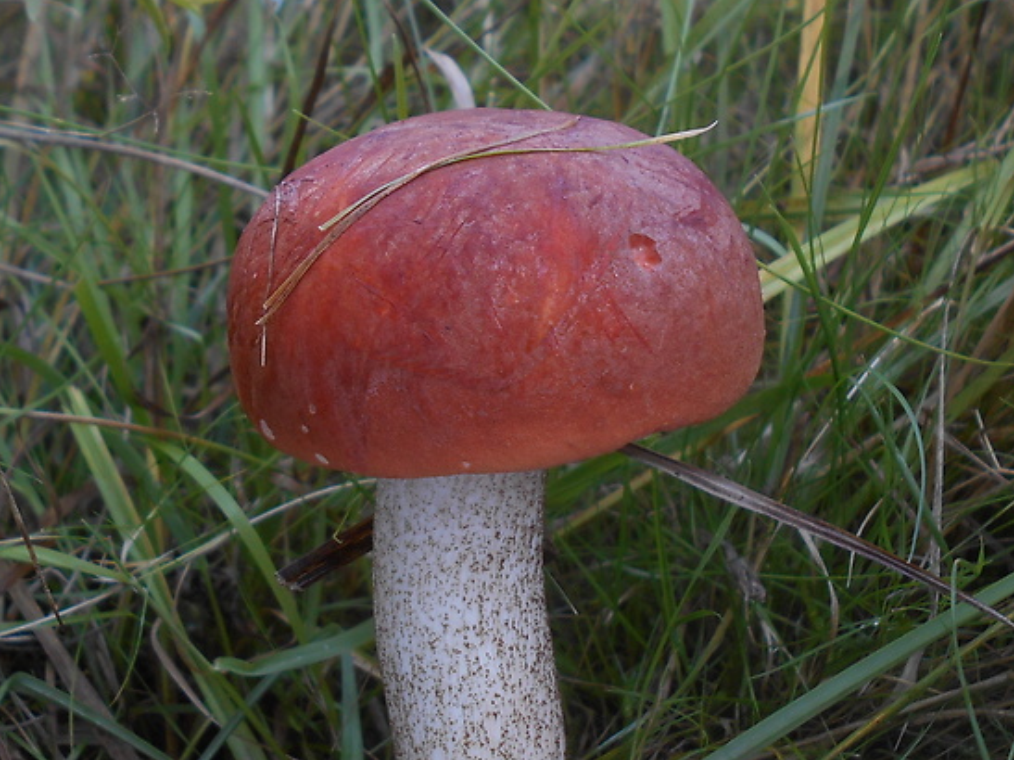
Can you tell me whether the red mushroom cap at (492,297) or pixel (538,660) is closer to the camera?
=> The red mushroom cap at (492,297) is in front.
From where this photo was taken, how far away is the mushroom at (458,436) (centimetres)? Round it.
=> Roughly 21 centimetres.
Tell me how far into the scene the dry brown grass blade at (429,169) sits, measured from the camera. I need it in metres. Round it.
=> I'd estimate 0.21 metres.
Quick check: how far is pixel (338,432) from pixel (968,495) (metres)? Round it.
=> Looks like 0.13 metres.
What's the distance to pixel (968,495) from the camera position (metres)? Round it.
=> Maybe 0.28 metres.
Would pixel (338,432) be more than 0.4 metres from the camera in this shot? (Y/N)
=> N
